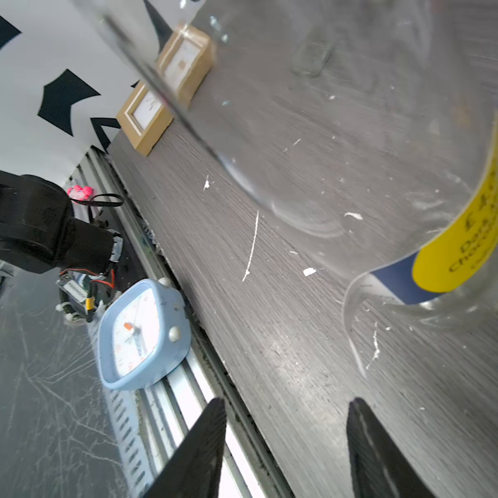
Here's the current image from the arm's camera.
Query: The gripper tips — how far from the white scrap at pixel (257, 211)? Tell me briefly.
Result: About 22.1 centimetres from the white scrap at pixel (257, 211).
